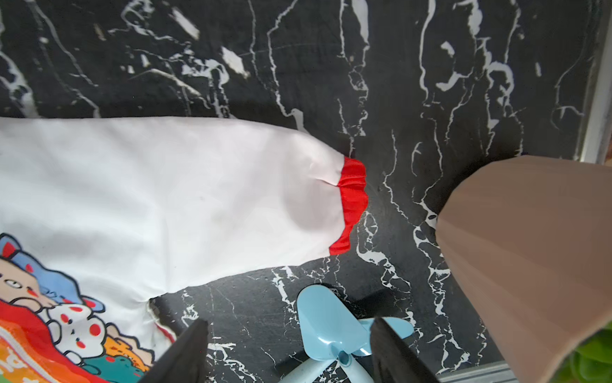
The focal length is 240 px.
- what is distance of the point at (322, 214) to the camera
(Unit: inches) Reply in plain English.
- Relative to the camera, the point at (322, 214) sits at a depth of 7.2 inches.
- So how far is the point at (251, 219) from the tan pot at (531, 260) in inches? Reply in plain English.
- A string stretched from the point at (251, 219) to the tan pot at (531, 260) would measure 6.8 inches.
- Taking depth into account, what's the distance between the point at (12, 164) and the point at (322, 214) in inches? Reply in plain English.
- The segment joining the point at (12, 164) and the point at (322, 214) has a length of 8.9 inches.
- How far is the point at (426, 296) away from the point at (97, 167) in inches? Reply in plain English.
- Taking depth into account, the point at (426, 296) and the point at (97, 167) are 13.0 inches apart.
